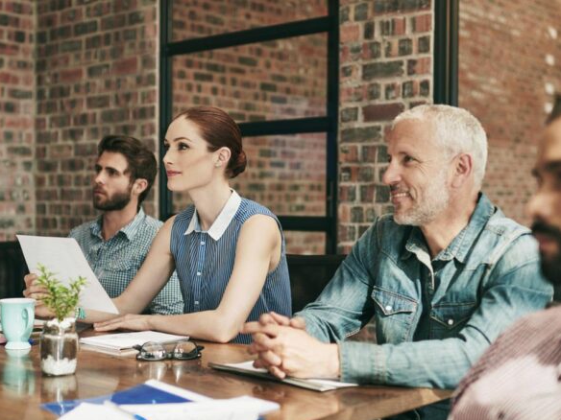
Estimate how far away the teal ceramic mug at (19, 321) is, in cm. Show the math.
Edges: (17, 297), (17, 350)
True size ≈ 13.1 cm
Size in the image = 350 - 297 = 53 px
Focal length ≈ 840 px
Distance from the camera = focal length * true size / size in the image = 840 * 13.1 / 53 = 207.6 cm
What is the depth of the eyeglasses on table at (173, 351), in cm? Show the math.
Edges: (135, 349), (203, 347)
True size ≈ 15.5 cm
Size in the image = sqrt((203 - 135)^2 + (349 - 347)^2) = 68 px
Distance from the camera = focal length * true size / size in the image = 840 * 15.5 / 68 = 191.5 cm
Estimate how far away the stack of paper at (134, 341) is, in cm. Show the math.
Edges: (80, 344), (188, 339)
True size ≈ 27.0 cm
Size in the image = sqrt((188 - 80)^2 + (344 - 339)^2) = 108 px
Distance from the camera = focal length * true size / size in the image = 840 * 27.0 / 108 = 210.0 cm
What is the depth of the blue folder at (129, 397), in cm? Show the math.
Edges: (41, 406), (190, 392)
True size ≈ 26.7 cm
Size in the image = sqrt((190 - 41)^2 + (406 - 392)^2) = 150 px
Distance from the camera = focal length * true size / size in the image = 840 * 26.7 / 150 = 149.5 cm
